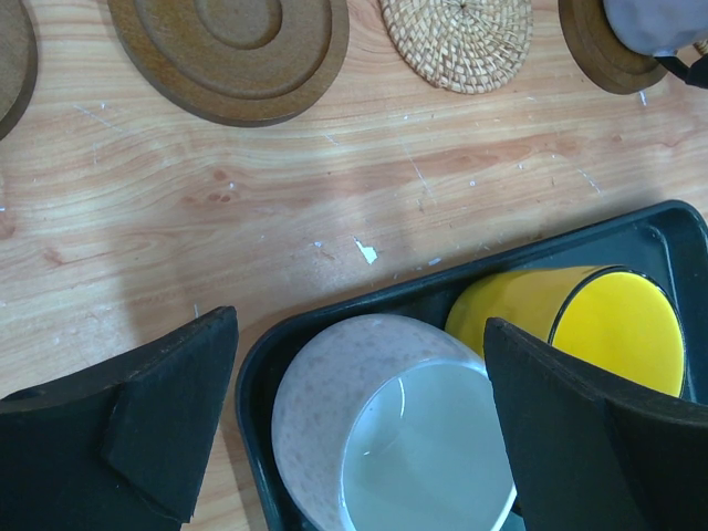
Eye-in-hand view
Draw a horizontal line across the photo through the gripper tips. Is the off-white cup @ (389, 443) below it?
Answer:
yes
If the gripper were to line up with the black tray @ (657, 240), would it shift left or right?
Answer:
right
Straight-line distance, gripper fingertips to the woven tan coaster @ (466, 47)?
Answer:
193mm
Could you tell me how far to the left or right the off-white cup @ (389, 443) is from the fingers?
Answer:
right by 16mm
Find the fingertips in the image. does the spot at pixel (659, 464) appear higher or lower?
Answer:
lower
